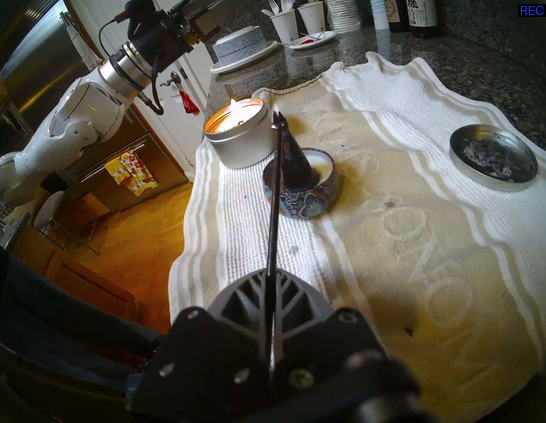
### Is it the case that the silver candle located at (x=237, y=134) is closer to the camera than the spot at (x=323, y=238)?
no

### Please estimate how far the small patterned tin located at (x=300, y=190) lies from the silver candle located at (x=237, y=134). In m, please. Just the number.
0.113

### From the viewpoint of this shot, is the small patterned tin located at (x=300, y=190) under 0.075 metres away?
no

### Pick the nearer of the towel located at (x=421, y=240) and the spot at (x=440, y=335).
spot at (x=440, y=335)

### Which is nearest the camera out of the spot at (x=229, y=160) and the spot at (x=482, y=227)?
spot at (x=482, y=227)

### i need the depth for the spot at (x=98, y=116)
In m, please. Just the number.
0.290

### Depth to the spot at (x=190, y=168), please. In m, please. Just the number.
1.890

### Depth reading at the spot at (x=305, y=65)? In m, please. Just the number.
0.474

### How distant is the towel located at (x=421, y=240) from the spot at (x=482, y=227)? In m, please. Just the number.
0.046

